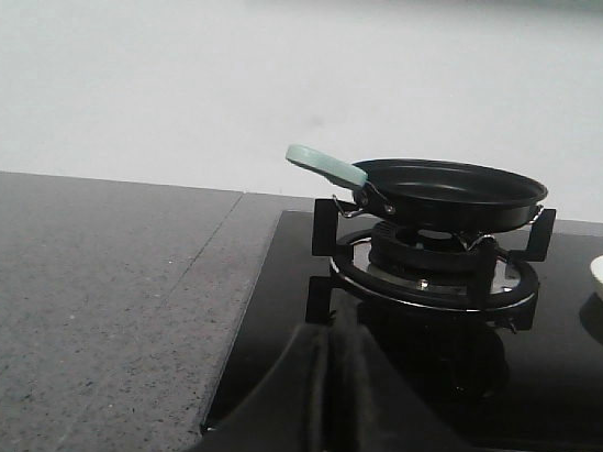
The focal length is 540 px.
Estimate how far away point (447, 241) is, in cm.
43.4
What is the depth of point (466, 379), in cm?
31.1
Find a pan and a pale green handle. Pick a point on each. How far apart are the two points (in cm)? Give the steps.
Pan: at (454, 191), depth ≈ 50.4 cm
Pale green handle: at (344, 175), depth ≈ 34.3 cm
Gap across the image ≈ 10.5 cm
Depth gap = 50.4 − 34.3 = 16.1 cm
Total distance = √(gap across the image² + depth gap²) = √(10.5² + 16.1²) = 19.2 cm
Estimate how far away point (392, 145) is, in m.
0.71
